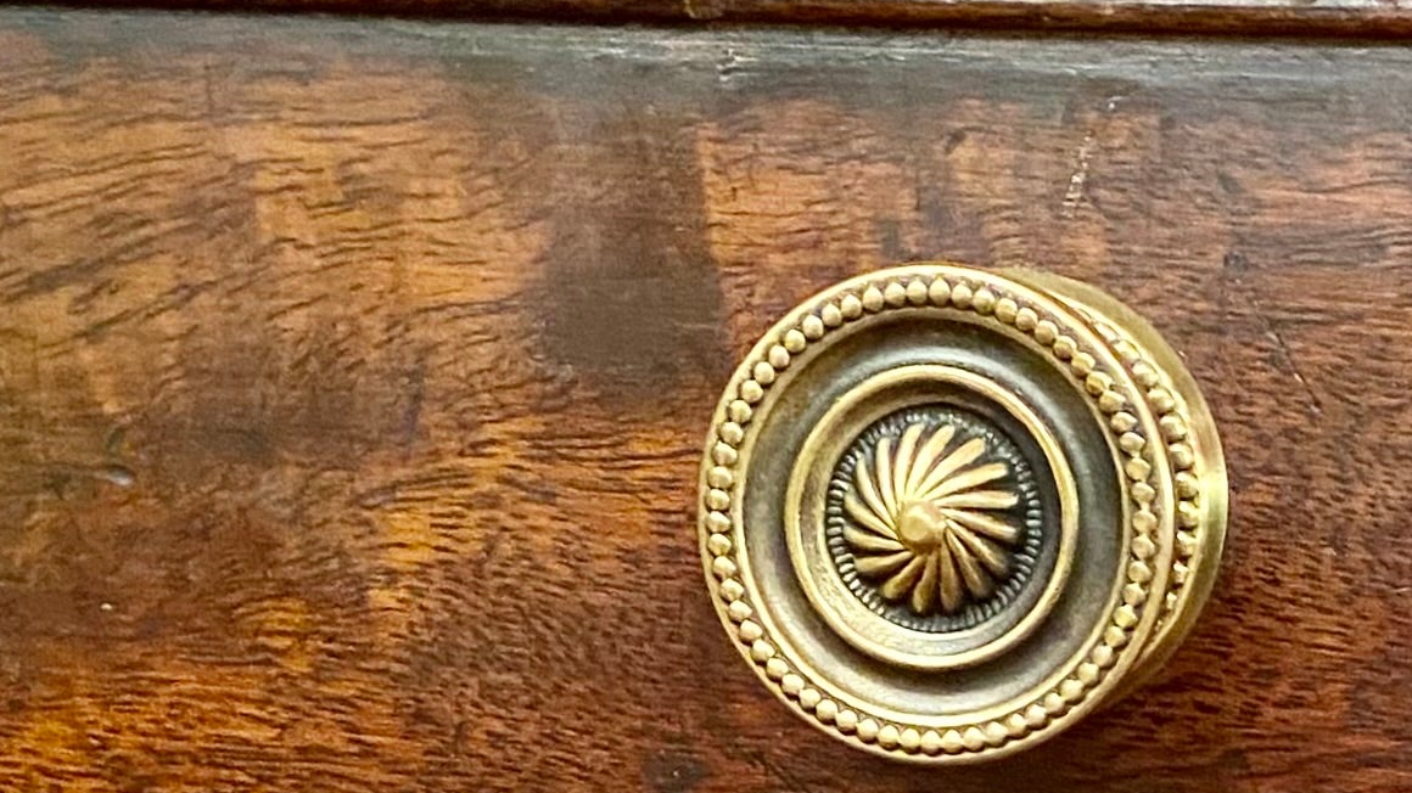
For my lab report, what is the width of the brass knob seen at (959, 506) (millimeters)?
I'd estimate 37mm.
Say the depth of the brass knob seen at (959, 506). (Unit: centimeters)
About 37.9cm.
